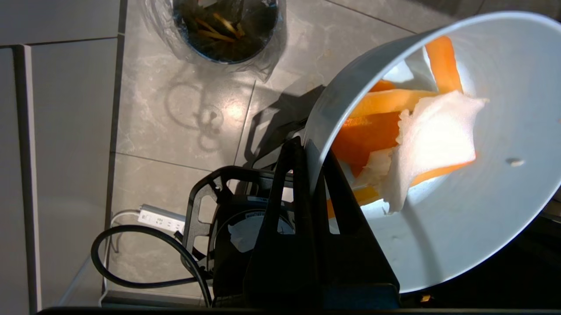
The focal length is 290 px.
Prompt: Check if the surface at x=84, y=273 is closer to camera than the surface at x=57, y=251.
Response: No.

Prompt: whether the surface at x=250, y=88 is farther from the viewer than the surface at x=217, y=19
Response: Yes.

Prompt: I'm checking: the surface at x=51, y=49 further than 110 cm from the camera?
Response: No.

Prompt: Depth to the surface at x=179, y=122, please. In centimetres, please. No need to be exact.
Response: About 89 cm.

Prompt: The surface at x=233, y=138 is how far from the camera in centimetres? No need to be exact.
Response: About 93 cm.

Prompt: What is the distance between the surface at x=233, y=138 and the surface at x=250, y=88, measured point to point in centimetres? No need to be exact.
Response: About 17 cm.

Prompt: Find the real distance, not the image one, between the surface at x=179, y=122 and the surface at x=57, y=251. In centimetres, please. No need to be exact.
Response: About 45 cm.

